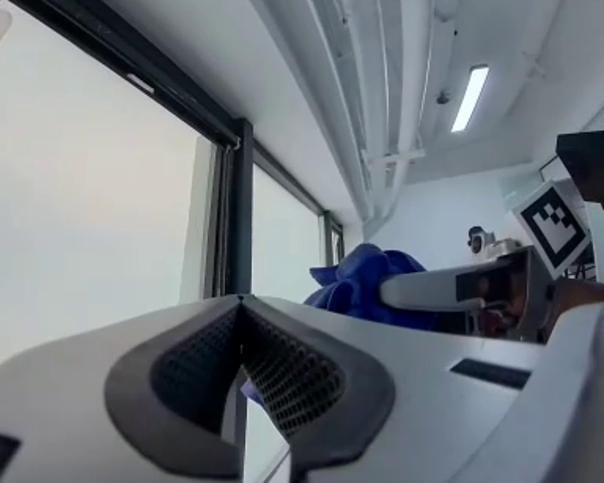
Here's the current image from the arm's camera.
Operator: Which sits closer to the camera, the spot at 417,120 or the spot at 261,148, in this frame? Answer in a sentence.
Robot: Comparing how far the spot at 417,120 and the spot at 261,148 are from the camera, the nearer is the spot at 261,148.
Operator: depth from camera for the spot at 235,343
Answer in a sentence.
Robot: From the lens, the spot at 235,343 is about 10 cm away.
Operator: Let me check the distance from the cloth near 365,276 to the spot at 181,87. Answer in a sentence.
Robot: Measured point to point, the cloth near 365,276 and the spot at 181,87 are 65 cm apart.
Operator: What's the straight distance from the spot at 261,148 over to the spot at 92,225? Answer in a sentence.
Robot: From the spot at 261,148 to the spot at 92,225 it is 85 cm.
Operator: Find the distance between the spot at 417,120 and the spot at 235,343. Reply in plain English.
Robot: Straight-line distance, the spot at 417,120 to the spot at 235,343: 157 cm.
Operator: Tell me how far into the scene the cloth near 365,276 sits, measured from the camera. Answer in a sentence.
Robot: The distance from the camera to the cloth near 365,276 is 19 cm.
